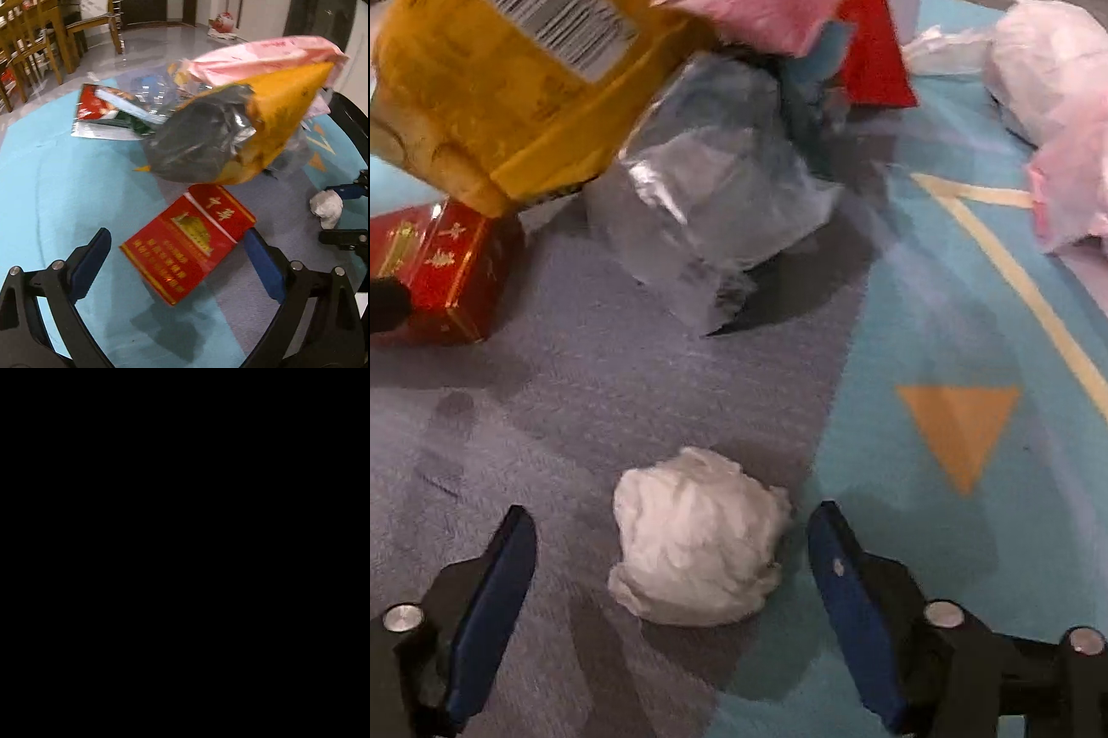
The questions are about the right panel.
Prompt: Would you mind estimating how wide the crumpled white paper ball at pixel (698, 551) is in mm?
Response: Around 35 millimeters, I'd say.

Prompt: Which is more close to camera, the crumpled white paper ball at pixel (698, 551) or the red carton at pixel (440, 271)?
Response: The crumpled white paper ball is nearer.

